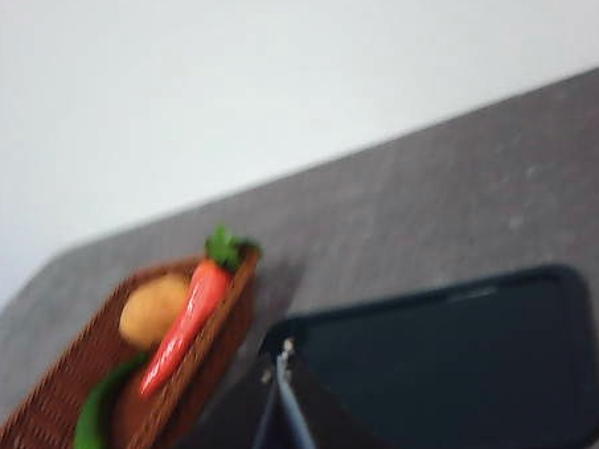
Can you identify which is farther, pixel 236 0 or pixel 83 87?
pixel 83 87

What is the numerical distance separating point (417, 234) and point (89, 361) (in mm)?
351

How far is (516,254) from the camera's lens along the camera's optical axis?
49.7cm

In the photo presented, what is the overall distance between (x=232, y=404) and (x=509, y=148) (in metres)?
0.599

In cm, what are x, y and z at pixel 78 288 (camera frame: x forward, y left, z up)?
(90.1, 33.9, -9.8)

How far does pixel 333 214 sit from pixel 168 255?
272 millimetres

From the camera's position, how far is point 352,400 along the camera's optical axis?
0.439 m

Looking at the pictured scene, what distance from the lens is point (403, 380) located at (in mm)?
433

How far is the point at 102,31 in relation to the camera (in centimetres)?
82.0

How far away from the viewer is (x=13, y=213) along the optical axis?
1.064m

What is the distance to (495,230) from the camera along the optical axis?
0.537 m

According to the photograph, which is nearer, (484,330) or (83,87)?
(484,330)

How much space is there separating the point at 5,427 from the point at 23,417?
0.053 feet

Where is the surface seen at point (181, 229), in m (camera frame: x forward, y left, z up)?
(0.907, 0.180, -0.007)

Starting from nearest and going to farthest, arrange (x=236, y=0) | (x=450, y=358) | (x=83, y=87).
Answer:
(x=450, y=358) < (x=236, y=0) < (x=83, y=87)

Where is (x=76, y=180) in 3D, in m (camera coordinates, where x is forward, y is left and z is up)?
(0.991, 0.374, 0.074)

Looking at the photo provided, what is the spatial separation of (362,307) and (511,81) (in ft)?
1.238

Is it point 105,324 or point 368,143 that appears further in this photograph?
point 368,143

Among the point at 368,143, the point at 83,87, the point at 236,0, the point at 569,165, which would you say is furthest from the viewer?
the point at 83,87

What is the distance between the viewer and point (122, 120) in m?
0.902

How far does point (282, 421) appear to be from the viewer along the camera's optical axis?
0.114 meters

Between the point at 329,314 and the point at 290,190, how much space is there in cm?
31.9

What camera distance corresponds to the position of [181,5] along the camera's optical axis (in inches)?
30.47
